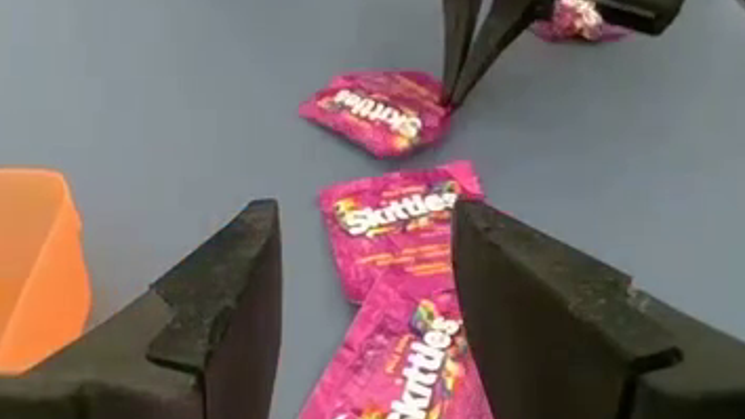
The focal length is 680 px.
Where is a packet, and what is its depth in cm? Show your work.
Location: (375, 112)
Edge pixels: (306, 119), (449, 111)
Size in the image = √((449 - 306)² + (119 - 111)²) = 143 px
True size ≈ 8.1 cm
Depth = focal length · true size / size in the image = 680 · 8.1 / 143 = 38.5 cm
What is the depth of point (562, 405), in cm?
7.1
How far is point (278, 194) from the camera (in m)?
0.354
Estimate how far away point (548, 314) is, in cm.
7.3
